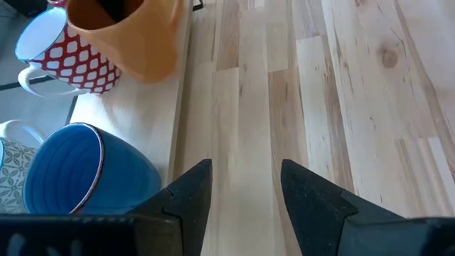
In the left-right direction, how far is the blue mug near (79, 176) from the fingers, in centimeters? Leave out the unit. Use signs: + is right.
-16.6
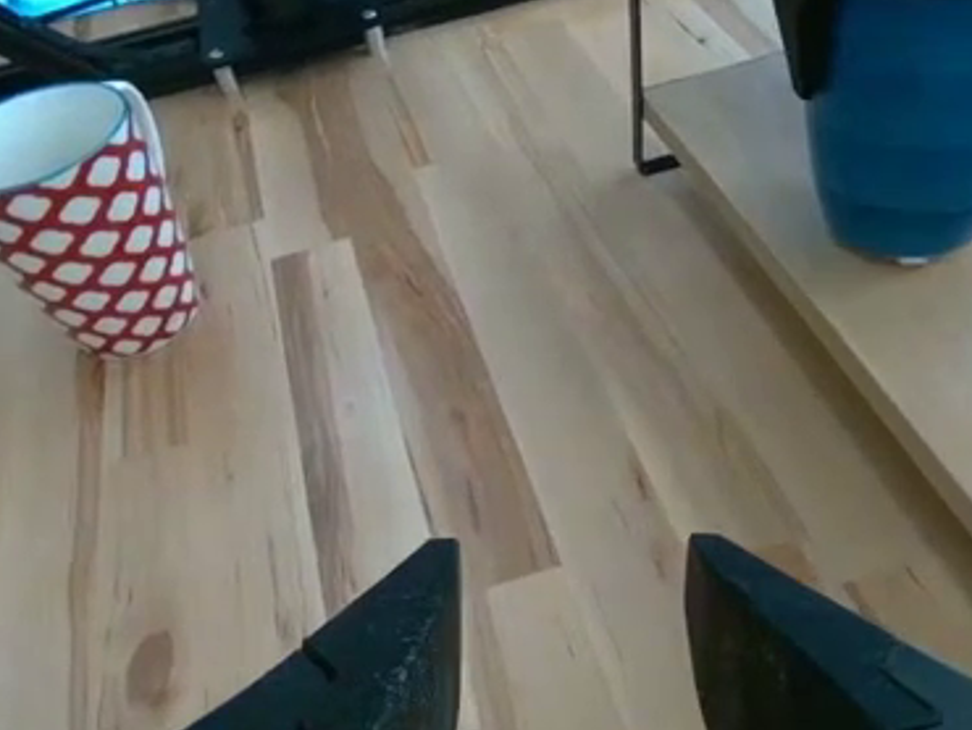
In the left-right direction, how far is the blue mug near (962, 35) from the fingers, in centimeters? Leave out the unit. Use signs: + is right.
12.5
